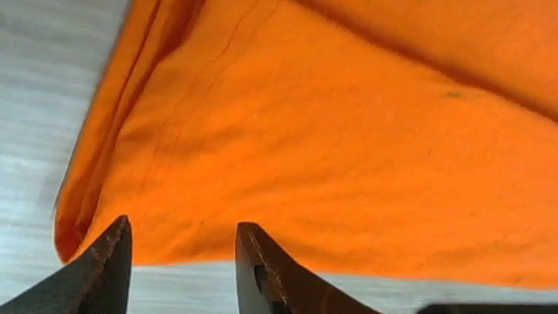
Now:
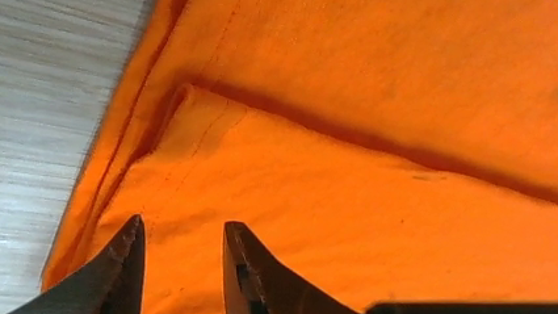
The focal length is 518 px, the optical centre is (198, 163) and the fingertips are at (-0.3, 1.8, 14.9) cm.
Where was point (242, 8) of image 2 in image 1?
out of view
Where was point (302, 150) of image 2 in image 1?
[333, 57]
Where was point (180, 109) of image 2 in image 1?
out of view
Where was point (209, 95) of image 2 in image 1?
out of view
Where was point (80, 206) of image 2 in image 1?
[100, 118]
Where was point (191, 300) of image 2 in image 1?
[211, 234]
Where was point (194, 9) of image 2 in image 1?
out of view
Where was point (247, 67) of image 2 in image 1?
out of view
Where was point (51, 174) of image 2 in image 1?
[70, 78]
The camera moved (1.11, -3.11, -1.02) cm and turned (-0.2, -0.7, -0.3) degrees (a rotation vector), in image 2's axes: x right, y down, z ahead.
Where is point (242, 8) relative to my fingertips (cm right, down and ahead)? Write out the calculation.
In image 1: out of view, so can't triangulate
Estimated depth ≈ 14.3 cm
Right of the camera = (x − centre x) × depth / focal length = (242 − 198) × 14.3 / 518 = 1.2 cm
Down from the camera = (y − centre y) × depth / focal length = (8 − 163) × 14.3 / 518 = -4.3 cm
Offset = (right, down, depth) − fingertips = (1.2, -4.3, 14.3) − (-0.3, 1.8, 14.9) = (1.5, -6.1, -0.6) cm
If I closed now, would that point be between the fingertips? no
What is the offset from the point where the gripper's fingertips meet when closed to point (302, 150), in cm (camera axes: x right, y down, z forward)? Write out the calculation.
In image 1: (333, 57)
Lens distortion: small
Without the rotation = (333, 57) rotated by (0.2, 0.7, 0.3) degrees = (340, 55)
Disparity in y = 55 − 150 = -95 px
Pixels from centre = 55 − 163 = -108 px
Depth = (focal length × move down − pixels from centre × move ahead) / disparity = (518 × (-3.11) − (-108) × (-1.02)) / (-95) = (-1610.98 − 110.16) / (-95) = -1721.14 / (-95) = 18.1 cm
Right of the camera = (x − centre x) × depth / focal length = (302 − 198) × 18.1 / 518 = 3.6 cm
Down from the camera = (y − centre y) × depth / focal length = (150 − 163) × 18.1 / 518 = -0.5 cm
Offset = (right, down, depth) − fingertips = (3.6, -0.5, 18.1) − (-0.3, 1.8, 14.9) = (3.9, -2.3, 3.2) cm
If I closed now, would that point be between the fingertips? no
